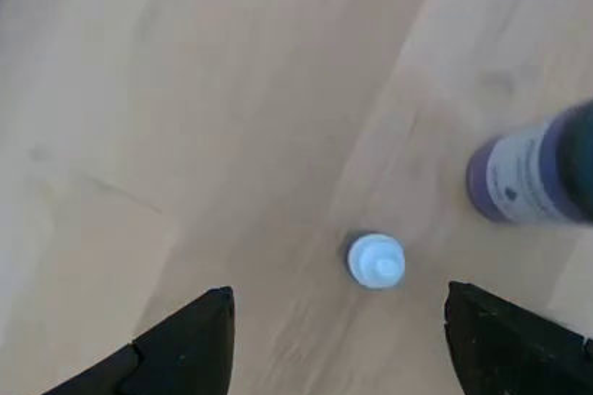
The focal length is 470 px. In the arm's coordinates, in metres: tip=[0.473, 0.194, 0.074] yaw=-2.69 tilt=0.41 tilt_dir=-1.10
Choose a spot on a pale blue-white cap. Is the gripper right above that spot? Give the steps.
Pale blue-white cap: pixel (378, 253)
Spot straight below the gripper: (322, 275)
Offset right in the image ≈ 0.015 m
Offset up in the image ≈ 0.010 m
Image right, in the arm's axes = (cos(yaw), sin(yaw)) = (cos(-2.69), sin(-2.69)) = (-0.900, -0.436)
Image up, in the arm's axes = (-sin(yaw), cos(yaw)) = (0.436, -0.900)
Move = offset right * image right + offset up * image up = 0.015 * (-0.900, -0.436) + 0.010 * (0.436, -0.900) = (-0.009, -0.016) m
Target = tip + move = (0.473, 0.194) + (-0.009, -0.016) = (0.464, 0.178) m
Distance to move = sqrt((-0.009)^2 + (-0.016)^2) = 0.018 m
Lined up (within 0.02 m)? 0.018 < 0.02, so yes
